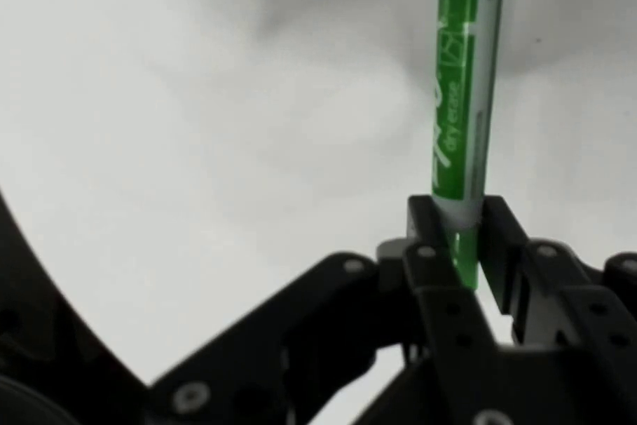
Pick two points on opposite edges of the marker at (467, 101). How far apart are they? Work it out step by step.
True size ~ 1.5 cm
Edges: (436, 99), (491, 104)
Size in pixels = sqrt((491 - 436)**2 + (104 - 99)**2) = 55 px
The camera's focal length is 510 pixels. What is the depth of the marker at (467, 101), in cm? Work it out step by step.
Depth = focal length * true size / size in pixels = 510 * 1.5 / 55 = 13.9 cm
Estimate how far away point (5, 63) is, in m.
0.290
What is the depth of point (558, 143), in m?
0.251
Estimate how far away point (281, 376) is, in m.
0.089
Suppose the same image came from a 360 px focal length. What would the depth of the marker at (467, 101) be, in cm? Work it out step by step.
Depth = focal length * true size / size in pixels = 360 * 1.5 / 55 = 9.8 cm
